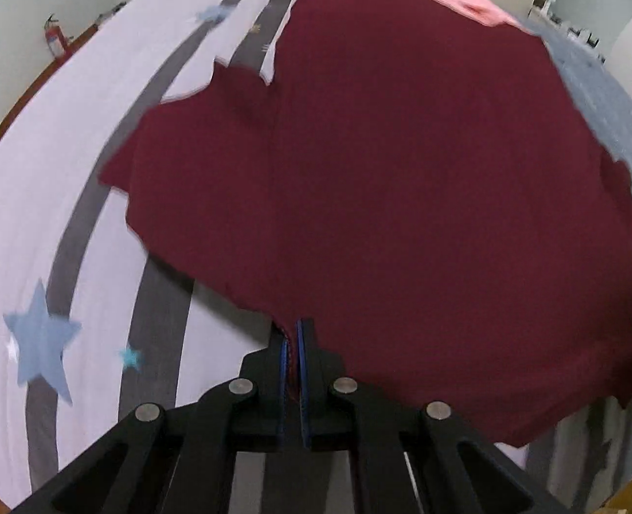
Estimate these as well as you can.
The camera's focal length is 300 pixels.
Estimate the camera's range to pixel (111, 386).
15.2 cm
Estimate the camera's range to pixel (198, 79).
27.2 cm
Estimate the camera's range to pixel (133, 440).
5.1 cm
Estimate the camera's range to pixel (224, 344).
17.2 cm
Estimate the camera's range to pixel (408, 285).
16.7 cm
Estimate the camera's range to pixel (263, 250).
17.8 cm
